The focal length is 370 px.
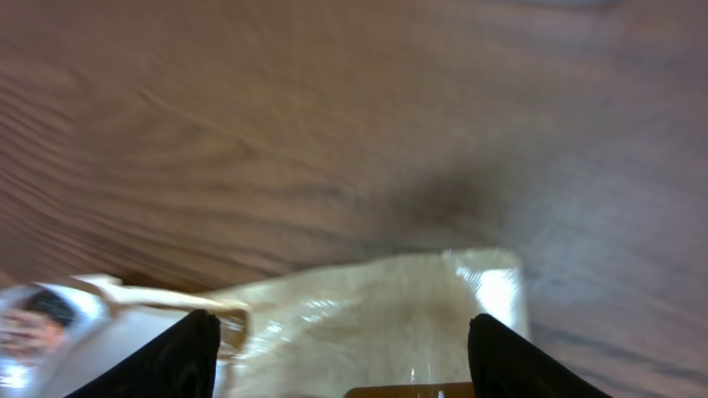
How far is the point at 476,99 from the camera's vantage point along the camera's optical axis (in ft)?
0.507

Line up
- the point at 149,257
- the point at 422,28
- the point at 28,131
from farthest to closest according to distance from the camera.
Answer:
the point at 28,131, the point at 149,257, the point at 422,28

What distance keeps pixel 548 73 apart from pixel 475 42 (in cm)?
3.3

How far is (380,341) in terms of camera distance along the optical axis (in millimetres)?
150

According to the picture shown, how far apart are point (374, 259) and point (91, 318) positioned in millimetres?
140

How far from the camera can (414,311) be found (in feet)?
0.486

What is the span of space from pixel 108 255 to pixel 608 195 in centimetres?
23.7

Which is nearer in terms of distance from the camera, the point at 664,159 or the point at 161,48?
the point at 664,159

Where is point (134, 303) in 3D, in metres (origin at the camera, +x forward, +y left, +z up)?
(0.183, 0.110, -0.052)

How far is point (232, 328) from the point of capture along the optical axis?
0.556 ft

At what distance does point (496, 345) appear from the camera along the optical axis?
0.263 feet

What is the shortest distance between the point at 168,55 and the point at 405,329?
0.637 feet

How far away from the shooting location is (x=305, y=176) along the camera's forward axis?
0.171 meters

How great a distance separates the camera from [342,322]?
15.6 centimetres

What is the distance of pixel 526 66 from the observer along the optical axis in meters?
0.151

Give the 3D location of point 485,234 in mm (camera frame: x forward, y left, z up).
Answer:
(145, -52, -14)

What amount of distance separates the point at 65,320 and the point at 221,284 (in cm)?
8.5

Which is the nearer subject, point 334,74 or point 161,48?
point 334,74

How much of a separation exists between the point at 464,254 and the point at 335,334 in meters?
0.063

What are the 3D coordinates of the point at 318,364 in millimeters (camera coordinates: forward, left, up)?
(156, 15, -70)

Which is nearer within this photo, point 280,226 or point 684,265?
point 684,265

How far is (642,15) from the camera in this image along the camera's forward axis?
14.1 centimetres

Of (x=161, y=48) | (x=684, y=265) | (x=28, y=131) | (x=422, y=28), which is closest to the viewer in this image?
(x=684, y=265)
